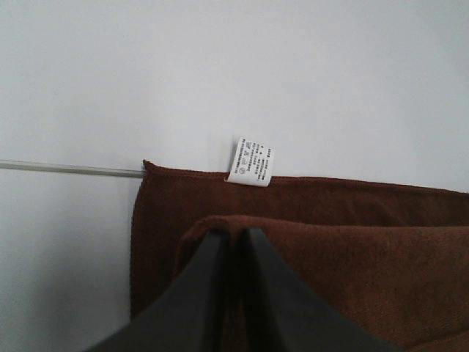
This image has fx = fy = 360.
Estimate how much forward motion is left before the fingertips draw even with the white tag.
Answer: In the gripper's forward direction, the gap from the tips to the white tag measures 0.108 m.
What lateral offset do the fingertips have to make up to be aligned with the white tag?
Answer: The left/right gap between the gripper fingers and the white tag measures 0.013 m right.
